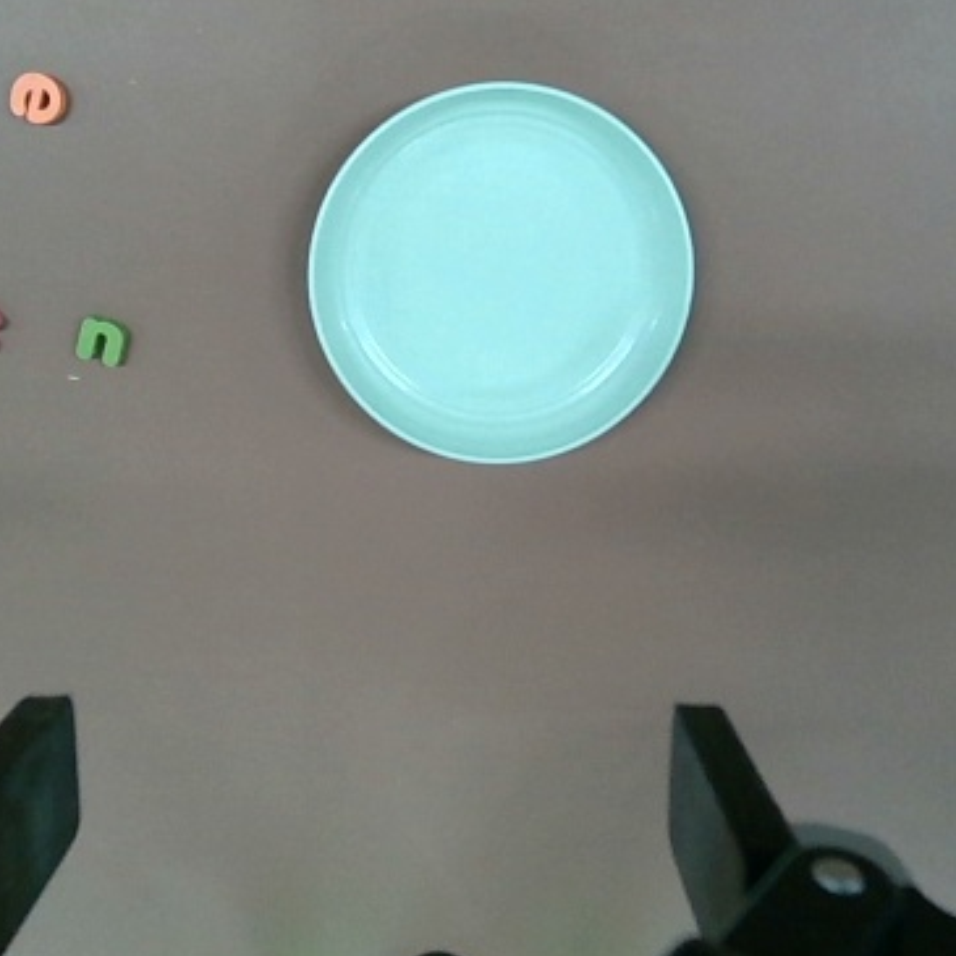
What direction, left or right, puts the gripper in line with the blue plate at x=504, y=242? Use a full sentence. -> With respect to the fingers, the blue plate at x=504, y=242 is located on the right.
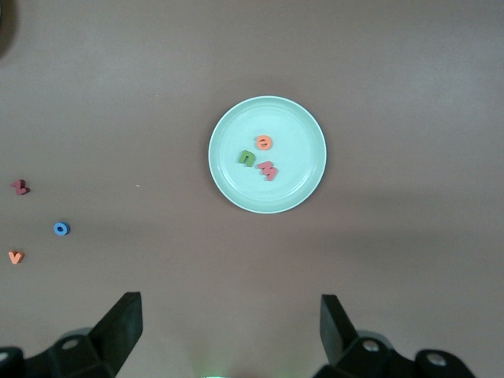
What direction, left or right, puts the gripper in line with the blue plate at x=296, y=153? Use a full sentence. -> With respect to the fingers, the blue plate at x=296, y=153 is located on the right.
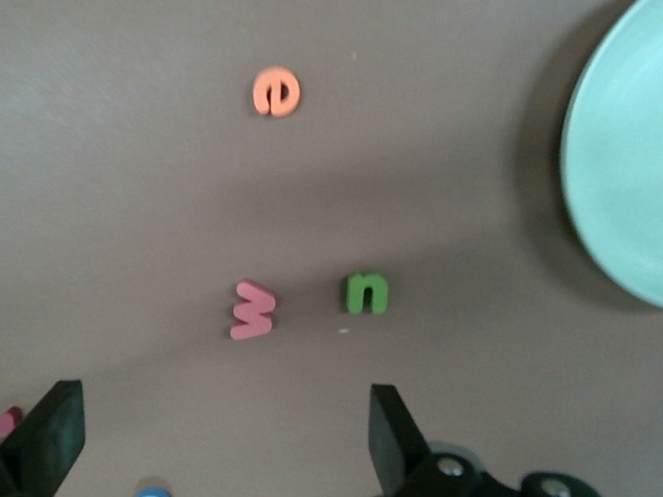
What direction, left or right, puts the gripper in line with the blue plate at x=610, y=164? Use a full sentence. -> With respect to the fingers, the blue plate at x=610, y=164 is located on the right.
